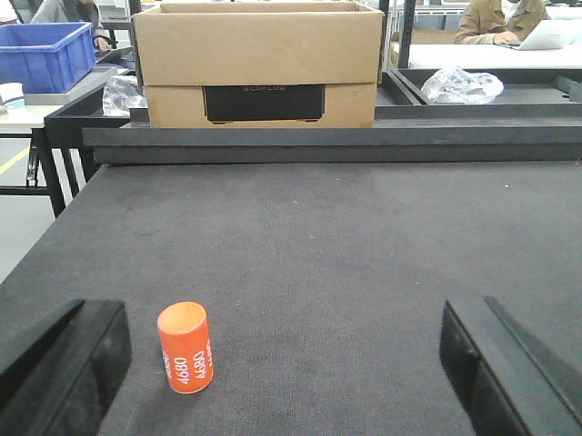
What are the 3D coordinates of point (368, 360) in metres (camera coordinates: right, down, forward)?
(0.092, 0.171, 0.484)

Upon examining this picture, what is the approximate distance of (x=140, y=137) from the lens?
90.3 centimetres

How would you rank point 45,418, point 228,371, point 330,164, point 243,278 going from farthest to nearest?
point 330,164
point 243,278
point 228,371
point 45,418

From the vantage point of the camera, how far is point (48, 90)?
144.2 centimetres

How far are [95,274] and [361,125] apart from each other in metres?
0.597

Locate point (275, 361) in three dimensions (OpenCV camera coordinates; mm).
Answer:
(-8, 172, 482)

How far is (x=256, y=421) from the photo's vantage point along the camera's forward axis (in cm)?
41.9

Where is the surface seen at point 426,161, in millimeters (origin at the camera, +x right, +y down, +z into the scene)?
(300, -82, 946)

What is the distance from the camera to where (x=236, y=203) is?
31.18 inches

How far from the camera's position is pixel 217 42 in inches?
33.21

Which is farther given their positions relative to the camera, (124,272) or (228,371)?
(124,272)

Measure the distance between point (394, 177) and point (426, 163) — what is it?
0.105 metres

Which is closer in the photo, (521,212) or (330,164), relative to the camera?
(521,212)

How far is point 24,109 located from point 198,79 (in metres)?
0.818

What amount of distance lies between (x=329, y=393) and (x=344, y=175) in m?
0.510

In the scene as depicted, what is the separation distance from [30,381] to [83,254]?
637 millimetres

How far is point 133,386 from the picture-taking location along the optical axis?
0.455 metres

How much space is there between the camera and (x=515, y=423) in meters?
0.071

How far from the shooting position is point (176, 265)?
63.3cm

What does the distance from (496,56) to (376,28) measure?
162.5 centimetres

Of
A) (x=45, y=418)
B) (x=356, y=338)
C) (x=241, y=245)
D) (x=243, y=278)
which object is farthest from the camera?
(x=241, y=245)

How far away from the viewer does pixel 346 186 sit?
2.787 feet

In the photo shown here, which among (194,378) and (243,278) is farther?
(243,278)
